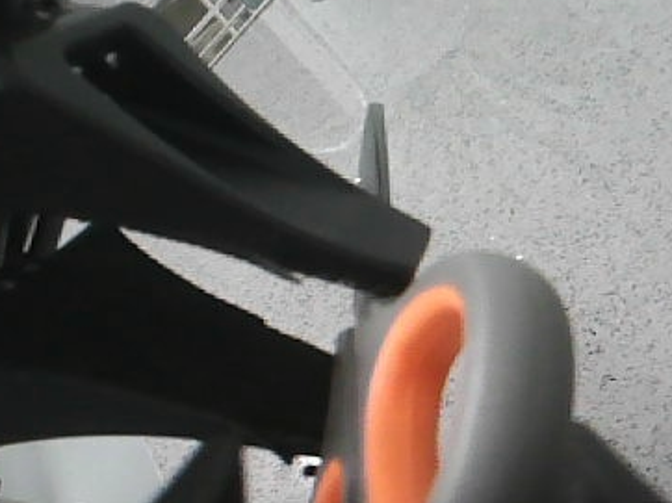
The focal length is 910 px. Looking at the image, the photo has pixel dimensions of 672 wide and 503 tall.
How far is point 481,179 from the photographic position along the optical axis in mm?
617

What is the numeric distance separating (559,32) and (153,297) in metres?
0.56

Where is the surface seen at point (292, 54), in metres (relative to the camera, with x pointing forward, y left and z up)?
(1.027, 0.049, 0.221)

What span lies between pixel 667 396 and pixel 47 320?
1.039 feet

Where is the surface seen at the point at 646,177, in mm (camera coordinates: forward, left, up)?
(505, -176, 42)

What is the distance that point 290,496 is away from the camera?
0.55 metres

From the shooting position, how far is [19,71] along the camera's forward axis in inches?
5.35

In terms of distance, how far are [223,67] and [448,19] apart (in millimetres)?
427

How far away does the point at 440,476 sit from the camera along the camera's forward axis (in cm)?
8.4

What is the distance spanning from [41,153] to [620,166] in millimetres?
443

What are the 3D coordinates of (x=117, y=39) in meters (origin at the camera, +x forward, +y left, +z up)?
(0.162, 0.038, 0.037)

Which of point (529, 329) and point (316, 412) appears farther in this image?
point (316, 412)

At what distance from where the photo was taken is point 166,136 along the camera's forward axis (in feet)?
0.52

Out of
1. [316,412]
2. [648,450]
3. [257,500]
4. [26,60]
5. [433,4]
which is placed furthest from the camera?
[433,4]

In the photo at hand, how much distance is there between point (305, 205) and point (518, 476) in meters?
0.08

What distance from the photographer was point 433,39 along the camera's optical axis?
80.6cm

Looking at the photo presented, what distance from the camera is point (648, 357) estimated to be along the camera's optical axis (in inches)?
16.71

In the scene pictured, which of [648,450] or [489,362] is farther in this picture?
[648,450]

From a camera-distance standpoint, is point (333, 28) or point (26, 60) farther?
point (333, 28)

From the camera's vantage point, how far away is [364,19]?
3.120ft

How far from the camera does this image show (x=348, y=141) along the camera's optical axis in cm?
79.2

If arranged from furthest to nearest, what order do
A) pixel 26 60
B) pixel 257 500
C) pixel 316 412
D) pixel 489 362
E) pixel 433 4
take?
1. pixel 433 4
2. pixel 257 500
3. pixel 316 412
4. pixel 26 60
5. pixel 489 362

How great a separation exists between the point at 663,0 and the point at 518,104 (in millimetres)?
118
